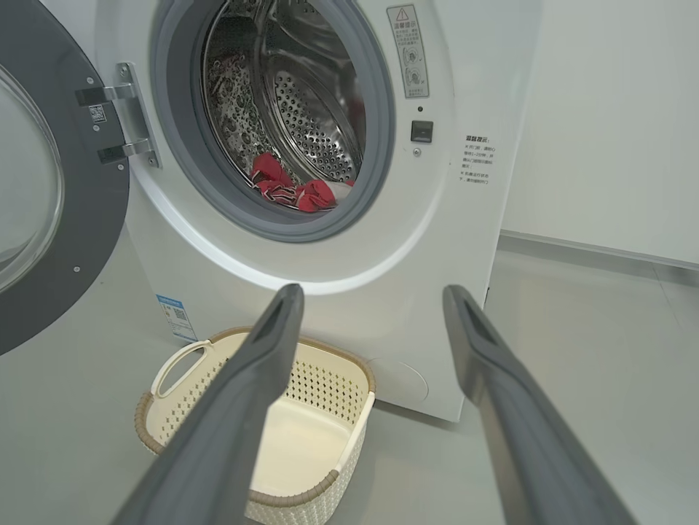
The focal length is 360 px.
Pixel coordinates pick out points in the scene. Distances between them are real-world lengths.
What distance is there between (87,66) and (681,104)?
102.1 cm

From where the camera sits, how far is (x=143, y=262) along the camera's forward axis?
2.042ft

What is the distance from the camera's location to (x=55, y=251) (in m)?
0.419

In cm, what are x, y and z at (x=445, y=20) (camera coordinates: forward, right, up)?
(28.6, 7.8, 19.8)

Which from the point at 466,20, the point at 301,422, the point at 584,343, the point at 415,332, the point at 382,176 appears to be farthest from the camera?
the point at 584,343

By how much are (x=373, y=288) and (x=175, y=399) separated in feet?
1.037

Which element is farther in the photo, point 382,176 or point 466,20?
point 382,176

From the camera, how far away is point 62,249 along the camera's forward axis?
1.395 ft

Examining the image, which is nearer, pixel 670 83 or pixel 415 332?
pixel 415 332

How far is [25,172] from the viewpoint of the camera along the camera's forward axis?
0.375m

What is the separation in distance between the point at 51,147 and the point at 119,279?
652 mm

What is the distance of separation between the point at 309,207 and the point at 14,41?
363 mm

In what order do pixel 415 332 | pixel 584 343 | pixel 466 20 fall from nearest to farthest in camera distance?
pixel 466 20
pixel 415 332
pixel 584 343

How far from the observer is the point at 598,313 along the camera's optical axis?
794mm

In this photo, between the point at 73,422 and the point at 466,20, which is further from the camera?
the point at 73,422

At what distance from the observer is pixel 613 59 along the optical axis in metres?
0.689

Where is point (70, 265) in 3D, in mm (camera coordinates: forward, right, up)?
(438, -341, -3)

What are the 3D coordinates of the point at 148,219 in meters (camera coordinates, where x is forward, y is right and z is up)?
(0.558, -0.312, 0.066)

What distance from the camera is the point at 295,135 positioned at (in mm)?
736

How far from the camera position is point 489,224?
0.362 meters

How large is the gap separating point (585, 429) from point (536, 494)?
0.661m

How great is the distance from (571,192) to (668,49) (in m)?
0.327

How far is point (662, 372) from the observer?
64.8 cm
